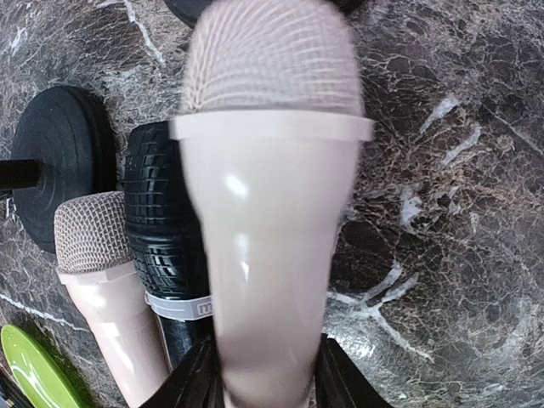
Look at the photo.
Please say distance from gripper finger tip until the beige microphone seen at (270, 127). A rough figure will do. Approx. 8 cm
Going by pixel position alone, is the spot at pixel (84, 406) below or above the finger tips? Below
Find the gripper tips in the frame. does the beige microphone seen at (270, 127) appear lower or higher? Higher
